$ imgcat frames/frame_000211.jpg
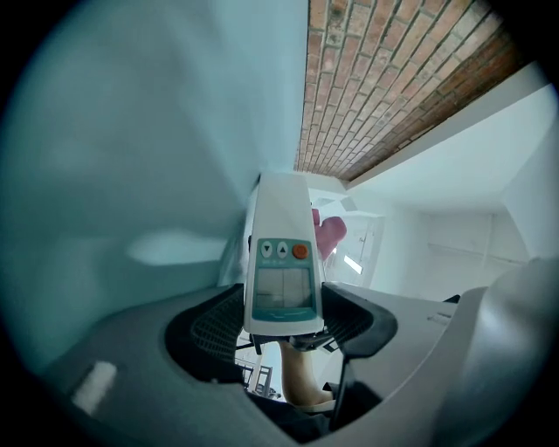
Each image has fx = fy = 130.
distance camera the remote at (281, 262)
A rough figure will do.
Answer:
roughly 9 cm
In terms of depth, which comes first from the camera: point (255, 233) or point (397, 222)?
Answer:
point (255, 233)
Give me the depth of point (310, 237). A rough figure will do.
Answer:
roughly 10 cm
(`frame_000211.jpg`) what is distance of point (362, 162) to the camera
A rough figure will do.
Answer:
roughly 100 cm
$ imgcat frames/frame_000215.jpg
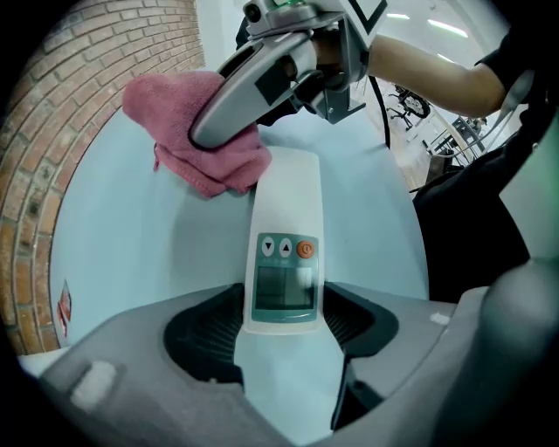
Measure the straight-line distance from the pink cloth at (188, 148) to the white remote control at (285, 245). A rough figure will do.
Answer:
roughly 10 cm
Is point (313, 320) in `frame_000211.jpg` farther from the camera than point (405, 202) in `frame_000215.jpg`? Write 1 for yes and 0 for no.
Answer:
0
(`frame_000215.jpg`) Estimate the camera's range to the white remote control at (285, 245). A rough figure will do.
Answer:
roughly 9 cm
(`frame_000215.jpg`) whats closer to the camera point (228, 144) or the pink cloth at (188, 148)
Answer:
the pink cloth at (188, 148)
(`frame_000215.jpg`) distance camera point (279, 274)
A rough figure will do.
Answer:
roughly 9 cm
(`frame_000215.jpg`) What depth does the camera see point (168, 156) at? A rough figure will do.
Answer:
roughly 7 cm
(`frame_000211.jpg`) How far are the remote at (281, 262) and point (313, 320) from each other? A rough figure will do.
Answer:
roughly 5 cm
